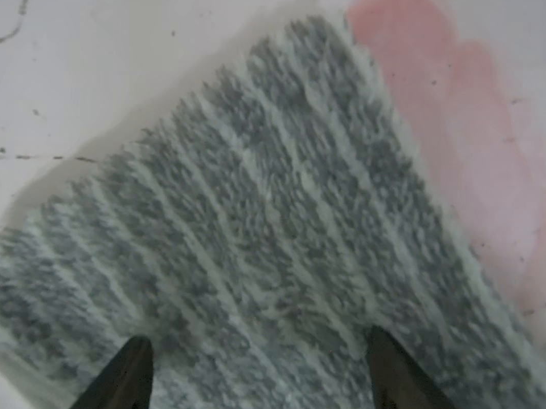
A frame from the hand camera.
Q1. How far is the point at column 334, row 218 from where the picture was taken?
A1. 9.9 cm

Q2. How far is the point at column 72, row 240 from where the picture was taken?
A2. 10.4 cm

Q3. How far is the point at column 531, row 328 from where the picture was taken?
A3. 11.2 cm

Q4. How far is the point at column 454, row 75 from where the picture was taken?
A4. 9.0 cm

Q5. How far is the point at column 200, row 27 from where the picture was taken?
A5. 8.9 cm

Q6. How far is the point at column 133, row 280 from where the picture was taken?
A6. 10.7 cm

